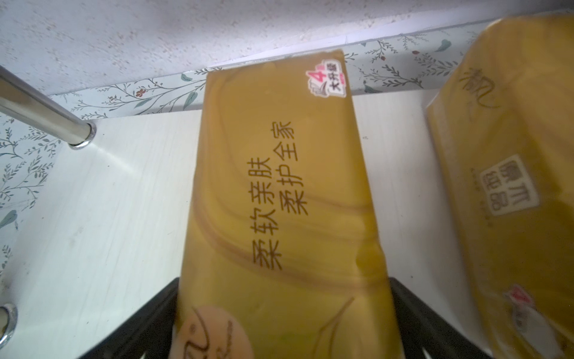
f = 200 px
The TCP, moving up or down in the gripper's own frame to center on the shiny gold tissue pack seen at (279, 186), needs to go 5 centimetres up.
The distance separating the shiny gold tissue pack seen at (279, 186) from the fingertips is 5 centimetres.
